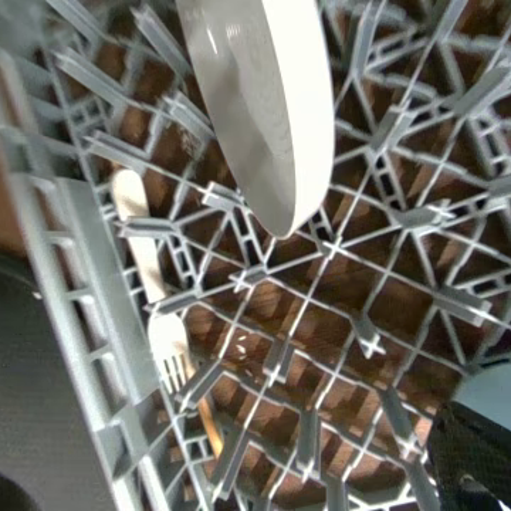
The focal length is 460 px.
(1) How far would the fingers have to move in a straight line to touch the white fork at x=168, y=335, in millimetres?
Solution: 241mm
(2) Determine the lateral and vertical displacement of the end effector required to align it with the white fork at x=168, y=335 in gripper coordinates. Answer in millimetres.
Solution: left 24mm and down 121mm
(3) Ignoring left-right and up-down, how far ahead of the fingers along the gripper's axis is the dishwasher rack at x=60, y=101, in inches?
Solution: 11.8in
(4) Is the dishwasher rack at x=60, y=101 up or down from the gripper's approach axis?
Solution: up
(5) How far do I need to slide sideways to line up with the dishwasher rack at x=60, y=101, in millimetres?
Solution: left 111mm
